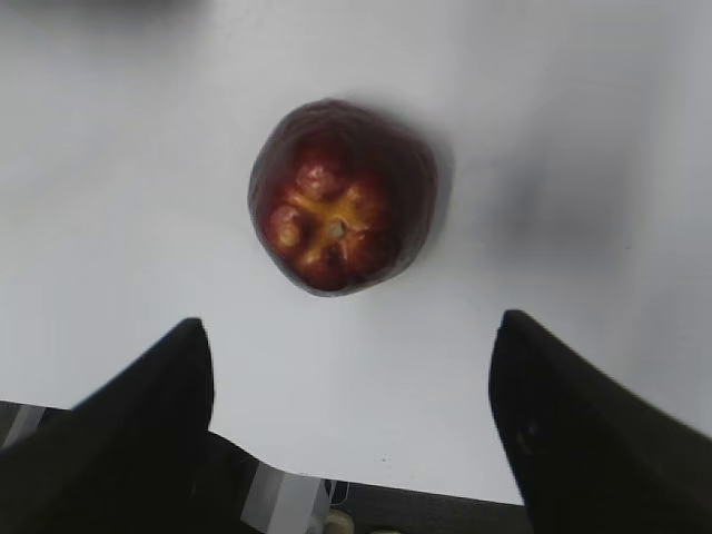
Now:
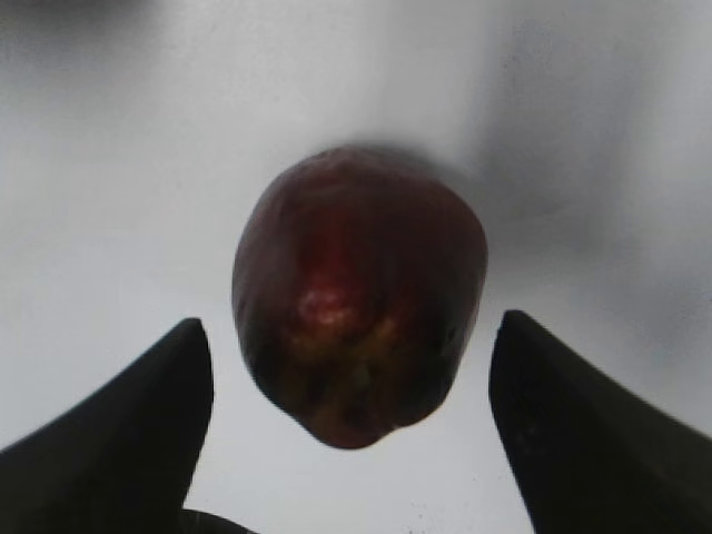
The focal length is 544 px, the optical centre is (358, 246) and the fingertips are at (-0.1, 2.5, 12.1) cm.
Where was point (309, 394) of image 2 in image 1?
[300, 240]
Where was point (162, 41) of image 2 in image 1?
[210, 21]
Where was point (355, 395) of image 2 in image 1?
[332, 243]
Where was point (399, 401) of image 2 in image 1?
[361, 252]
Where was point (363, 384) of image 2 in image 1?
[337, 236]
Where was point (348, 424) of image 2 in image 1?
[326, 265]
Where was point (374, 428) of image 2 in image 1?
[343, 270]
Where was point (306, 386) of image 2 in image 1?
[298, 233]
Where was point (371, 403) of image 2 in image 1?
[342, 251]
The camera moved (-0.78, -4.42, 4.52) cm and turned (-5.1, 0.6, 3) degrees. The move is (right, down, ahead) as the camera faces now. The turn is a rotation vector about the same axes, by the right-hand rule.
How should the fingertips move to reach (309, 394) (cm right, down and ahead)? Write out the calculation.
In image 1: (300, 240)
Lens distortion: small
Corrected for the turn = (300, 240) rotated by (5.1, -0.6, -3) degrees = (292, 195)
Disparity in y = 195 - 394 = -199 px
Pixels from centre = 195 - 246 = -51 px
Depth = (focal length · move down - pixels from centre · move ahead) / disparity = (544 · (-4.42) - (-51) · 4.52) / (-199) = (-2404.48 - (-230.52)) / (-199) = -2173.96 / (-199) = 10.9 cm
Right of the camera = (x - centre x) · depth / focal length = (309 - 358) · 10.9 / 544 = -1.0 cm
Down from the camera = (y - centre y) · depth / focal length = (394 - 246) · 10.9 / 544 = 3.0 cm
From the fingertips = (right, down, depth) - fingertips = (-1.0, 3.0, 10.9) - (-0.1, 2.5, 12.1) = (-0.9, 0.5, -1.2) cm
Is that point where the fingertips would close? yes
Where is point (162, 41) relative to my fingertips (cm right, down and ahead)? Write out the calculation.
In image 1: (210, 21)
Lens distortion: small
Corrected for the turn = (210, 21) rotated by (5.1, -0.6, -3) degrees = (184, -30)
Disparity in y = -30 - 41 = -71 px
Pixels from centre = -30 - 246 = -276 px
Depth = (focal length · move down - pixels from centre · move ahead) / disparity = (544 · (-4.42) - (-276) · 4.52) / (-71) = (-2404.48 - (-1247.52)) / (-71) = -1156.96 / (-71) = 16.3 cm
Right of the camera = (x - centre x) · depth / focal length = (162 - 358) · 16.3 / 544 = -5.9 cm
Down from the camera = (y - centre y) · depth / focal length = (41 - 246) · 16.3 / 544 = -6.1 cm
From the fingertips = (right, down, depth) - fingertips = (-5.9, -6.1, 16.3) - (-0.1, 2.5, 12.1) = (-5.8, -8.6, 4.2) cm
Is that point where the fingertips would close? no
